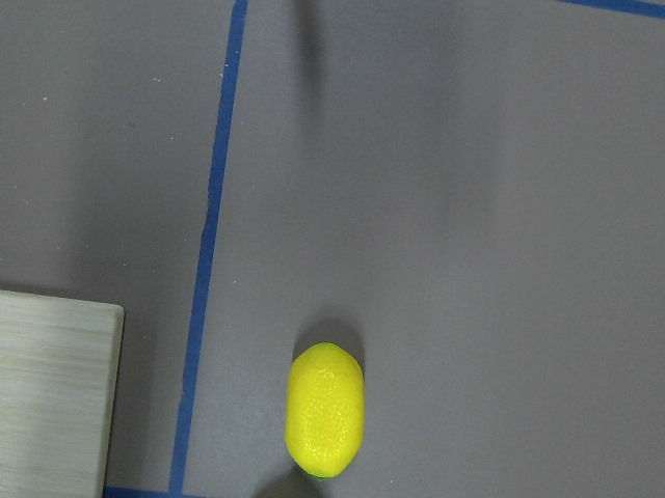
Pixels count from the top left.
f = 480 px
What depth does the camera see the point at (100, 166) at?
33.5 cm
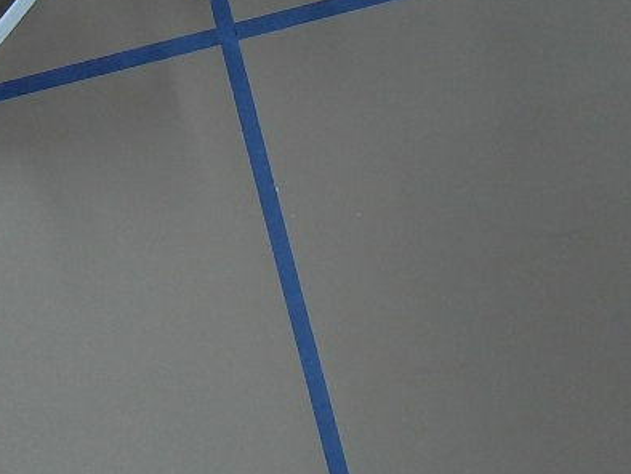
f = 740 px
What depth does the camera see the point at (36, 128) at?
40.4 cm
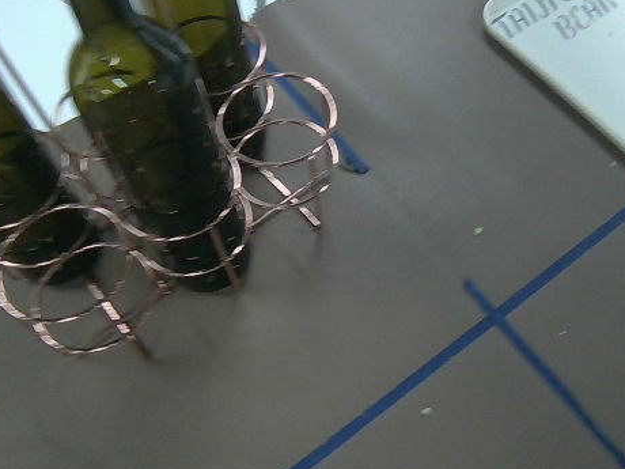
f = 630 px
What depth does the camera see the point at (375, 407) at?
47.8 cm
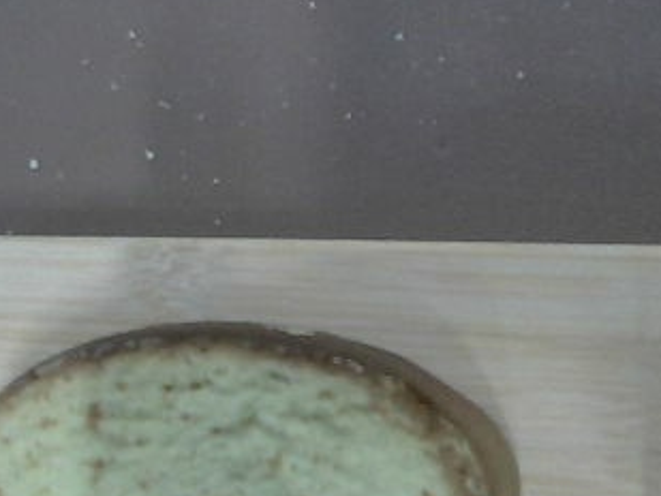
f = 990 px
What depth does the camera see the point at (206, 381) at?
17.7 cm
